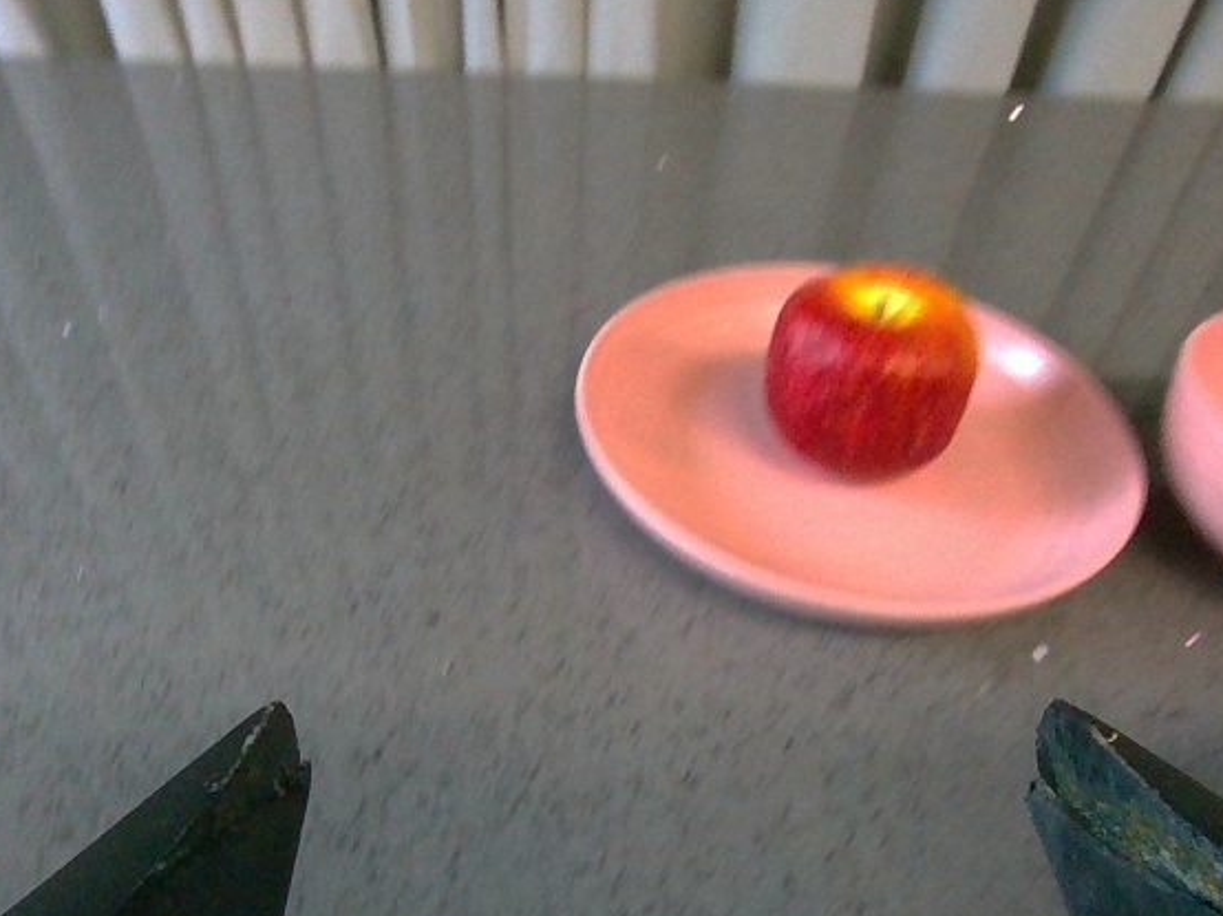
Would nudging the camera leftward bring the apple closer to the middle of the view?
no
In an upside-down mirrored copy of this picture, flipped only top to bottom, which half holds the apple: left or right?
right
